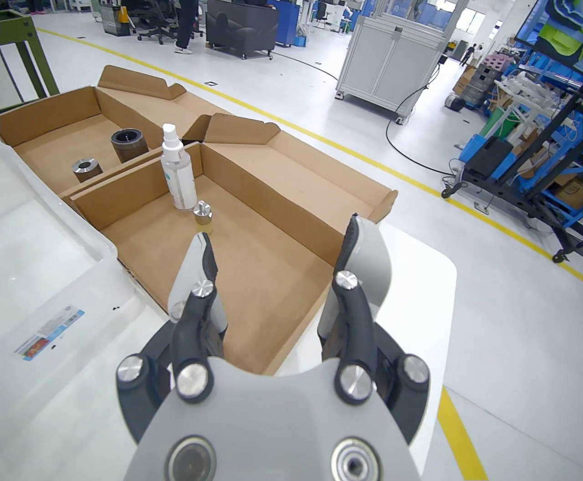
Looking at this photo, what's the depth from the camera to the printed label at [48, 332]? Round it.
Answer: 19 cm
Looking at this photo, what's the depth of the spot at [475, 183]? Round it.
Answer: 156 cm
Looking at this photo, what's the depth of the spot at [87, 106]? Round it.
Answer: 48 cm
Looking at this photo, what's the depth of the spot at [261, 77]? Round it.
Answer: 275 cm
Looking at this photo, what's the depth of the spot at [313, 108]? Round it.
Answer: 233 cm
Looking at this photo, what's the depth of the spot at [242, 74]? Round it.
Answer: 270 cm
